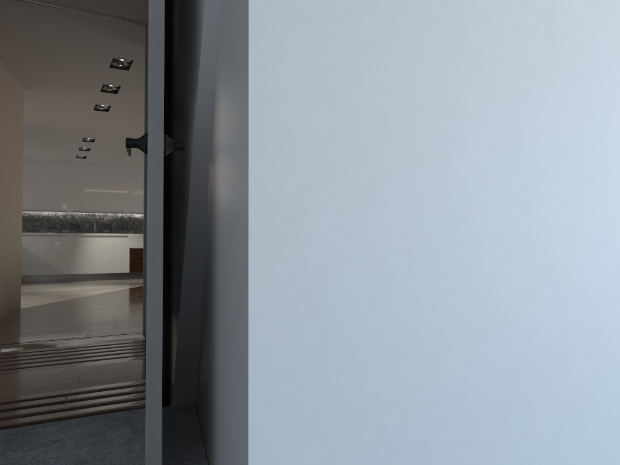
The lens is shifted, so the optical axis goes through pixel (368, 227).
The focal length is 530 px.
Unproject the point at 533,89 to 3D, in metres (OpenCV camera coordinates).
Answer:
(0.36, -0.30, 1.17)

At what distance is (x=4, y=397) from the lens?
2421mm

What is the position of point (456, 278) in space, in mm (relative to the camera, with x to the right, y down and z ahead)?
(177, 104, 1075)

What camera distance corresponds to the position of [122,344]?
3.75 m

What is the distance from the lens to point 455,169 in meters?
1.08

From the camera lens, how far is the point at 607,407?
3.99ft

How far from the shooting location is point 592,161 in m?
1.23

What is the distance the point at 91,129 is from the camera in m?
8.17

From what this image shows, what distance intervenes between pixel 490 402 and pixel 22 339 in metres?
4.05

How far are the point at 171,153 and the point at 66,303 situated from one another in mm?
5299

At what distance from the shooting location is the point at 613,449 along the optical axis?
3.99ft

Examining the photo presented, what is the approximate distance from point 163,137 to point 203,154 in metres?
0.25

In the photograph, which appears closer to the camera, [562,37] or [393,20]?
[393,20]

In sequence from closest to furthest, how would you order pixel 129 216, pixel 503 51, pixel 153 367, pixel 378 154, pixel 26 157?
pixel 378 154 → pixel 503 51 → pixel 153 367 → pixel 26 157 → pixel 129 216

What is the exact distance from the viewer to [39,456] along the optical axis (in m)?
1.72

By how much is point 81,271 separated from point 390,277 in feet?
38.8

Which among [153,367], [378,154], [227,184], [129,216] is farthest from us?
[129,216]

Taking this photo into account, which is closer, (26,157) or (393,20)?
(393,20)

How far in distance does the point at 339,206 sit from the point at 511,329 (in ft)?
1.50

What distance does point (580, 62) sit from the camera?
122cm

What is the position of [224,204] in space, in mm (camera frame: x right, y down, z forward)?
(-348, -55, 1287)

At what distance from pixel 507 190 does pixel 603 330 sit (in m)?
0.41

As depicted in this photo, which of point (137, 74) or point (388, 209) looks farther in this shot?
point (137, 74)
